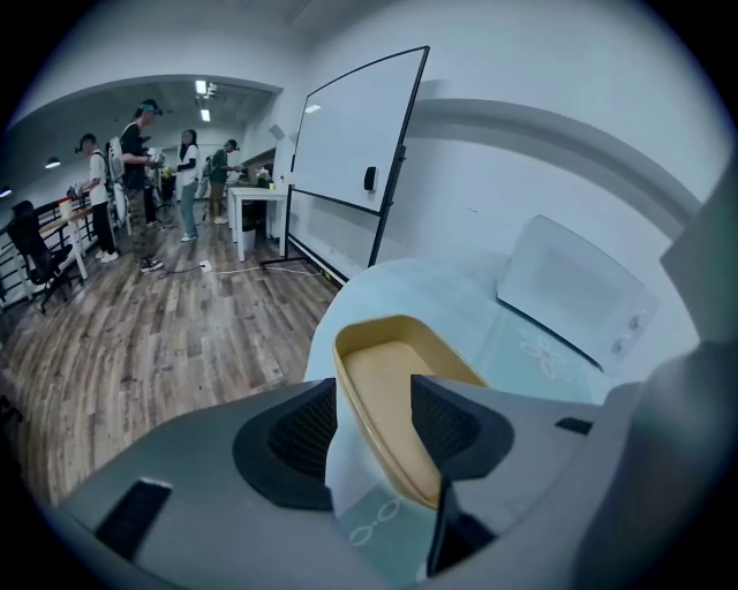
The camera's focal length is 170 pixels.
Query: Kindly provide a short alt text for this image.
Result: Gripper above a tray in a workspace
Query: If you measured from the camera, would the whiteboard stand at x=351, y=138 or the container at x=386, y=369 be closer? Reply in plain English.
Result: the container
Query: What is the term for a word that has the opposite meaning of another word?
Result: A word with the opposite meaning of another is called an antonym.
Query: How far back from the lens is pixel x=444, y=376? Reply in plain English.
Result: I'd say 17.2 cm.
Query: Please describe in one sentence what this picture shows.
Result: A gripper is positioned over a yellow tray on a pale round table, with a white appliance nearby and several people standing in a workspace with a wooden-look floor in the background.
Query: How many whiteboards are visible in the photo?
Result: One
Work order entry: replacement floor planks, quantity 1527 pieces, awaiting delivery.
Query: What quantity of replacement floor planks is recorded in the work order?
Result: The work order records a quantity of 1527 pieces.
